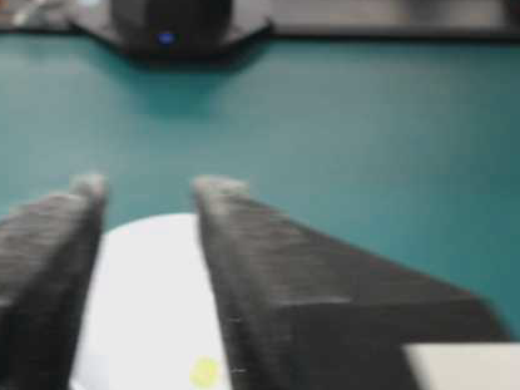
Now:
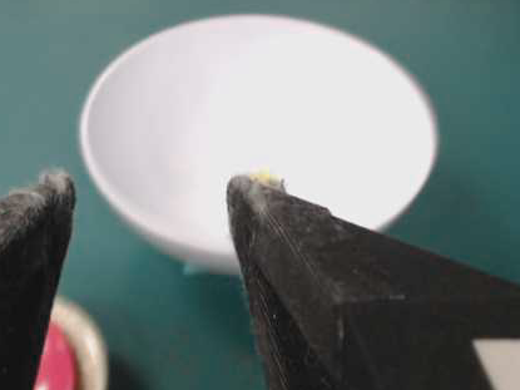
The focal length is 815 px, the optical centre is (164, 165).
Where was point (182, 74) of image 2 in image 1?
[141, 265]
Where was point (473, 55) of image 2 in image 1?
[395, 245]
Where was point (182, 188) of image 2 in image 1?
[139, 369]
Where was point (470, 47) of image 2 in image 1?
[393, 237]
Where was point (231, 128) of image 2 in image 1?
[183, 312]
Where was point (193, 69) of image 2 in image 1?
[151, 260]
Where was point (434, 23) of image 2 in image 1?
[362, 213]
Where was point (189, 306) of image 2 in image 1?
out of view
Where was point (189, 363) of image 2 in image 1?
out of view
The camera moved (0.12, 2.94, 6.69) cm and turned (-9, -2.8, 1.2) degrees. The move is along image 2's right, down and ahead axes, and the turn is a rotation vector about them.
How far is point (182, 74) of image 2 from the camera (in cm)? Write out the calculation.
Same point in image 1: (141, 265)
Lens distortion: small
With the camera's turn undone = (141, 265) rotated by (9, 2.8, -1.2) degrees = (182, 136)
Shift in y = 136 − 74 = 62 px
Pixels from centre = 136 − 165 = -29 px
Depth = (focal length × move down − pixels from centre × move ahead) / shift = (815 × 2.94 − (-29) × 6.69) / 62 = (2396.1 − (-194.01)) / 62 = 2590.11 / 62 = 41.8 cm
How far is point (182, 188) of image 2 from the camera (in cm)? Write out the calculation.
Same point in image 1: (139, 369)
Lens distortion: small
With the camera's turn undone = (139, 369) rotated by (9, 2.8, -1.2) degrees = (182, 237)
Shift in y = 237 − 188 = 49 px
Pixels from centre = 237 − 165 = 72 px
Depth = (focal length × move down − pixels from centre × move ahead) / shift = (815 × 2.94 − 72 × 6.69) / 49 = (2396.1 − 481.68) / 49 = 1914.42 / 49 = 39.1 cm
